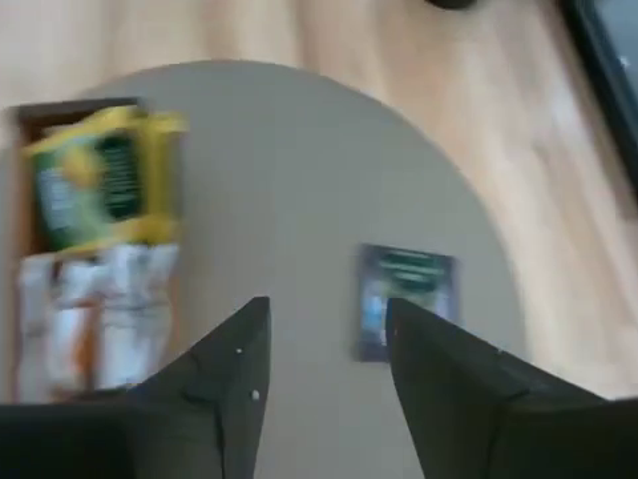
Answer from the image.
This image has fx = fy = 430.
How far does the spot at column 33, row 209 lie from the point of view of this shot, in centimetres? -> approx. 21.8 centimeters
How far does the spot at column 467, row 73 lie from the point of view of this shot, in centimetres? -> approx. 36.7 centimeters
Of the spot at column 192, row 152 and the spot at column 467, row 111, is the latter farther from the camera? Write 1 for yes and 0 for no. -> 1
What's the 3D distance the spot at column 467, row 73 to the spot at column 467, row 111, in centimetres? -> approx. 3.9 centimeters
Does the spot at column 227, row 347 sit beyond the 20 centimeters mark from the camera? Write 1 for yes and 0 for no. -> 0
